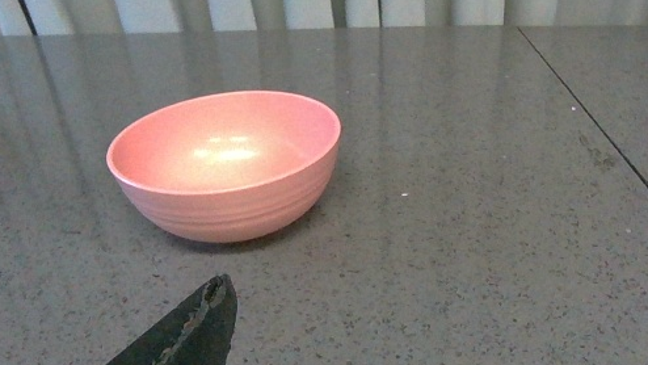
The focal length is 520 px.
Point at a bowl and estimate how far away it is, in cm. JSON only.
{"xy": [226, 166], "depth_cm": 37.3}
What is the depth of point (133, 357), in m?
0.075
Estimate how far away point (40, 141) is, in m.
0.429
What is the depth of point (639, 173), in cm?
37.0
